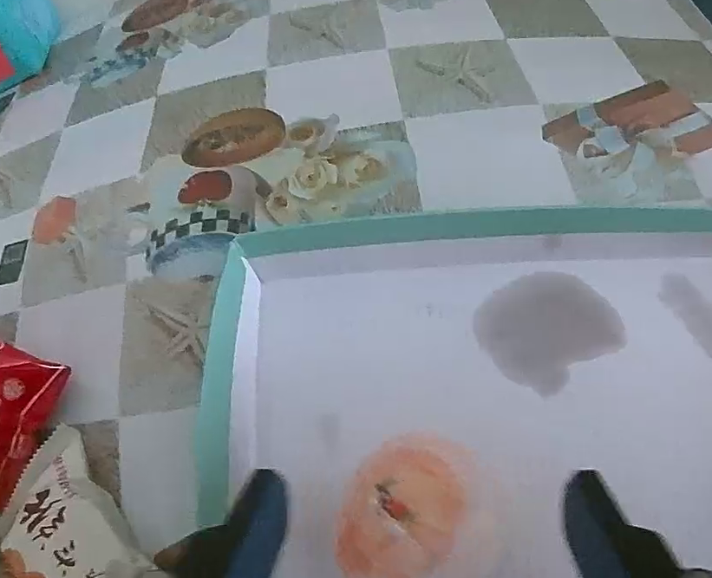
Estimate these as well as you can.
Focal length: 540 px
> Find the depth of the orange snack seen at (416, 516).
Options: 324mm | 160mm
160mm
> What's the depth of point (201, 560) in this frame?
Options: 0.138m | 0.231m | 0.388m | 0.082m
0.082m
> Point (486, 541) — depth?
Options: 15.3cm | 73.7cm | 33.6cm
15.3cm
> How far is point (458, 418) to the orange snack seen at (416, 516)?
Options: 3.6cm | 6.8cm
3.6cm
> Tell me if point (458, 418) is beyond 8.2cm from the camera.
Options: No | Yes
Yes
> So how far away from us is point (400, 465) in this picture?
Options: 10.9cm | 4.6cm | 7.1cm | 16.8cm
16.8cm
